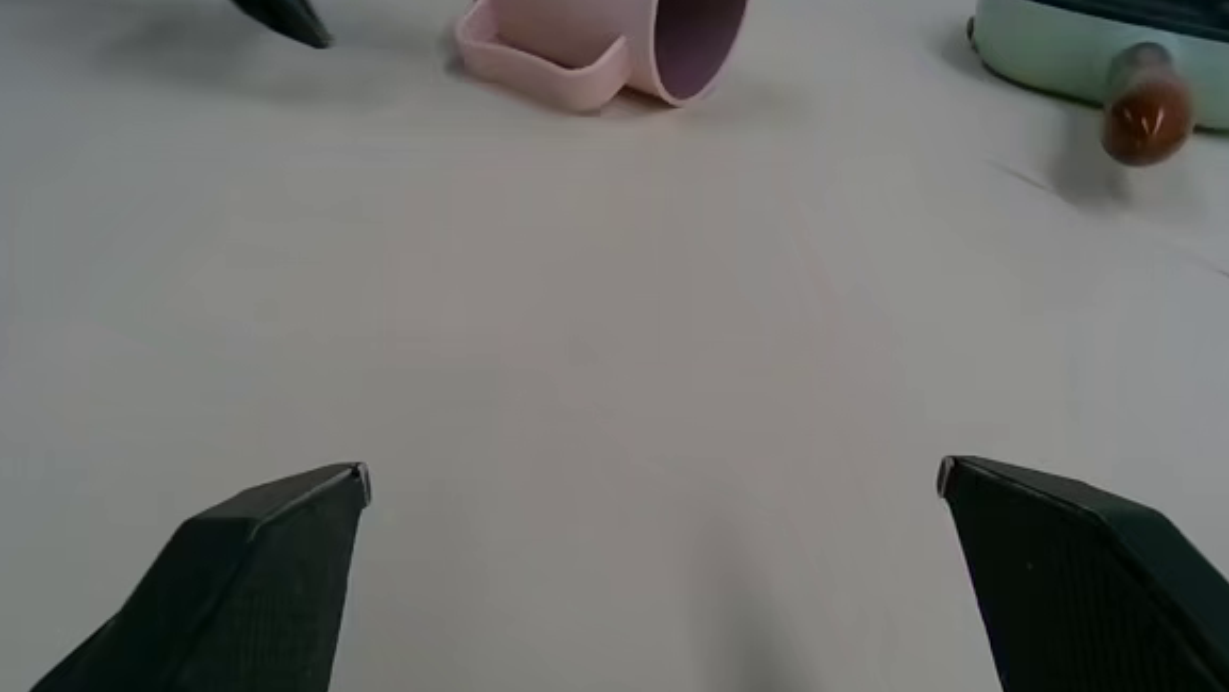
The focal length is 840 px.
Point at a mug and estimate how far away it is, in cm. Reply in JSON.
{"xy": [595, 3], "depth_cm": 29.9}
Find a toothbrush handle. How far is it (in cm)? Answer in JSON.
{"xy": [1149, 105], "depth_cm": 30.0}
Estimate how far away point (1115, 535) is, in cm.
7.1
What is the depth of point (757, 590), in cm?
15.6
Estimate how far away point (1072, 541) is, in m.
0.075
